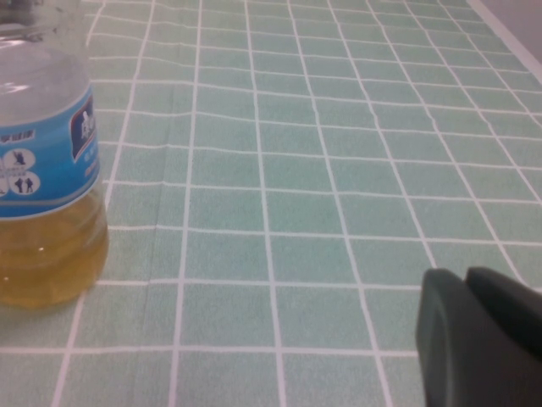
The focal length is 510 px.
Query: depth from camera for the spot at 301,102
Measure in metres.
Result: 0.487 metres.
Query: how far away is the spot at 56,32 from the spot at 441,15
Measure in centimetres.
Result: 64.2 centimetres.
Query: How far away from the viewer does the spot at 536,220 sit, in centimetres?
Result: 39.6 centimetres.
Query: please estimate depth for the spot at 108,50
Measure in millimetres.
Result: 512 millimetres.
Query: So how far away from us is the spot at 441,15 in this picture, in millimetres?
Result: 723 millimetres.
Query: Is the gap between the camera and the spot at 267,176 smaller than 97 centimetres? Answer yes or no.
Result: Yes.
